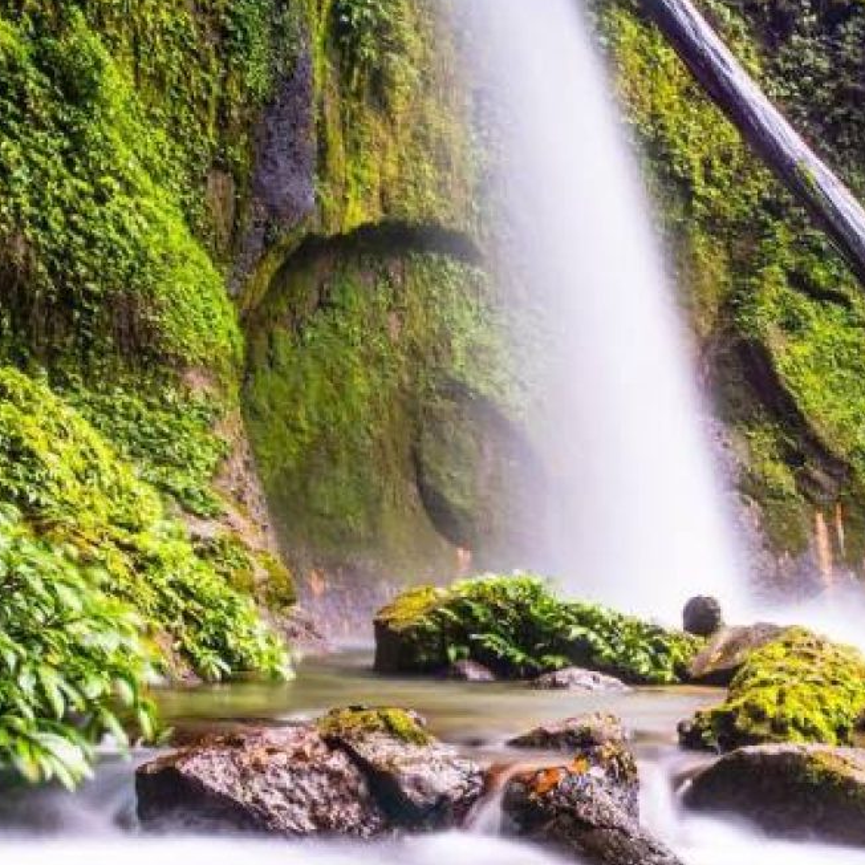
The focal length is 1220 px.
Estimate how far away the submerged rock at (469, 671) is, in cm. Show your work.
Edges: (448, 674), (496, 676)
Real span ≈ 31.4 cm
Span in the image = √((496 − 448)² + (676 − 674)²) = 48 px
Depth = focal length × real span ÷ span in the image = 1220 × 31.4 ÷ 48 = 798.1 cm
